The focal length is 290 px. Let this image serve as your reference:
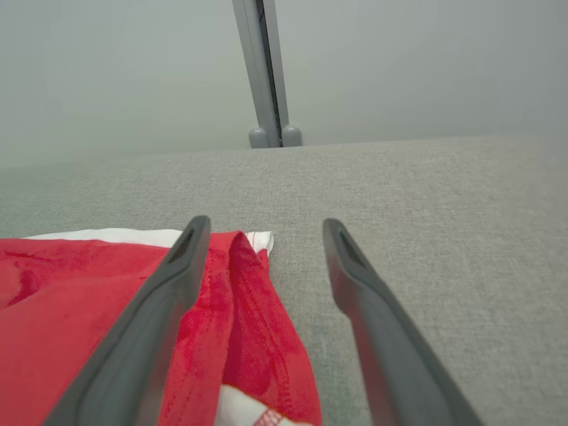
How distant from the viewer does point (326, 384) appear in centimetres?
13.4

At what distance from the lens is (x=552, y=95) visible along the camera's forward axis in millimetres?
467

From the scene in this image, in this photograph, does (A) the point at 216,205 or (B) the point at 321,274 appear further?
(A) the point at 216,205

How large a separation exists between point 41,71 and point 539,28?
89.0 centimetres

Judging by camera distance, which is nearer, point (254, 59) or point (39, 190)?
point (39, 190)

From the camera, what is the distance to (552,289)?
0.154 metres

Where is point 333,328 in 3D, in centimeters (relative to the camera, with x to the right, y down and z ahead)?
(2.6, 6.0, 15.3)

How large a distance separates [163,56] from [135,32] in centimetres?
5.9

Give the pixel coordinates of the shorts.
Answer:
(10, 307)

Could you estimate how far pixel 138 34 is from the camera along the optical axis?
491 mm

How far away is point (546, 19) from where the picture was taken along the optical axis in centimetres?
39.8

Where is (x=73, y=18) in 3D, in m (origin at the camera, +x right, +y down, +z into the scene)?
(-0.377, -0.350, 0.481)

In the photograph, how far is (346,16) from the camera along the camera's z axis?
43.5 centimetres

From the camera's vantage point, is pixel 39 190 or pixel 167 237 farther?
pixel 39 190

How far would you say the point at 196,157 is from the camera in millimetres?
324

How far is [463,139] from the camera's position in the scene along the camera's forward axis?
294 millimetres

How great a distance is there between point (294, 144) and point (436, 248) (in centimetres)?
44.9

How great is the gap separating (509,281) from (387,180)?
109mm
